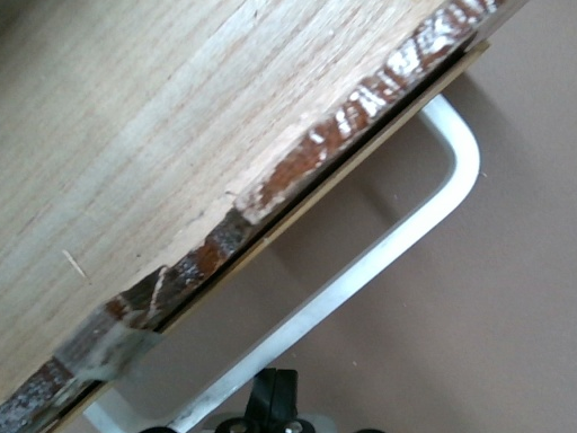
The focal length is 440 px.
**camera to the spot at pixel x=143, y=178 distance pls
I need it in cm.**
18.9 centimetres

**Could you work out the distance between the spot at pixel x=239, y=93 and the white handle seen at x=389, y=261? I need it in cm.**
9.2 centimetres

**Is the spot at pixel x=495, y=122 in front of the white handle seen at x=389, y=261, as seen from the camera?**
no

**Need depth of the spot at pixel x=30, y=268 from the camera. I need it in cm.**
20.3 centimetres

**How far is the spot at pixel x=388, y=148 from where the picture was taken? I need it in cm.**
27.9 centimetres

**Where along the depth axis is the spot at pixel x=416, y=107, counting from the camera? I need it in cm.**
11.3 centimetres

